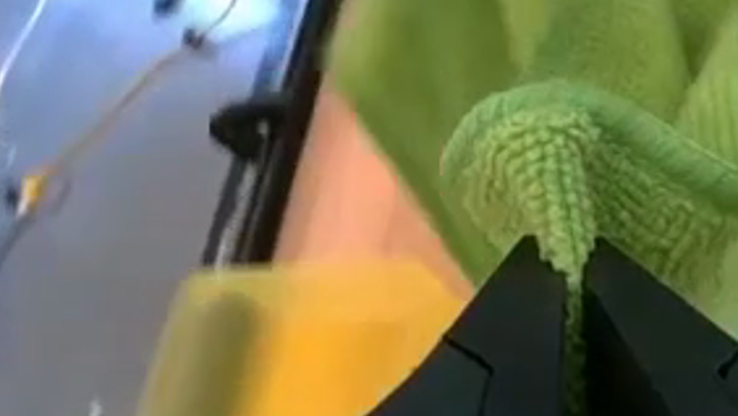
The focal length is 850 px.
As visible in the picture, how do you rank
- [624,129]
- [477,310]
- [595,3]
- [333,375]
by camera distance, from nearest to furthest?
[477,310]
[624,129]
[595,3]
[333,375]

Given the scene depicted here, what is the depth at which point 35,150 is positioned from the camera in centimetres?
334.1

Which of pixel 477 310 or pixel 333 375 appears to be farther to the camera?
pixel 333 375

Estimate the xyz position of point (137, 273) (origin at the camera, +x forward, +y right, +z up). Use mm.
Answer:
(2504, -634, -176)

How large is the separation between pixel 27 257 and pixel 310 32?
2.597m

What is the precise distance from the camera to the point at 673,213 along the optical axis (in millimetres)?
116

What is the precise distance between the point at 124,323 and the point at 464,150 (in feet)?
8.001

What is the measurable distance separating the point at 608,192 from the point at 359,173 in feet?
1.494

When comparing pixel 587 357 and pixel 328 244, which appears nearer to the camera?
pixel 587 357

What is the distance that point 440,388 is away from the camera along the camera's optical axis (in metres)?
0.066

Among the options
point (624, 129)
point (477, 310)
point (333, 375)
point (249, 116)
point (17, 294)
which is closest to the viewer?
point (477, 310)

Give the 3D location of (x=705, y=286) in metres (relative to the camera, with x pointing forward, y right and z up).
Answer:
(0.125, 0.052, -0.012)

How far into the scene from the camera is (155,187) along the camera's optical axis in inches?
103.92

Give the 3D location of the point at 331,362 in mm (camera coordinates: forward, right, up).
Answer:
(504, -19, -88)

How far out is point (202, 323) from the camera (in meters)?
0.516

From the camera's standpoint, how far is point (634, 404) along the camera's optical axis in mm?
72

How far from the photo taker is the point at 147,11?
127.01 inches

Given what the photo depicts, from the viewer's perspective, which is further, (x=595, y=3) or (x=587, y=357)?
(x=595, y=3)

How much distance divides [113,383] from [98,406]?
0.228 feet

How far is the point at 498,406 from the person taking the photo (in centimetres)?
6.3

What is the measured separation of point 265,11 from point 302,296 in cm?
228.7

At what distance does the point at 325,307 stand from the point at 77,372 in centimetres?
218.0

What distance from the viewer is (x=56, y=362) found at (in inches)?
102.13
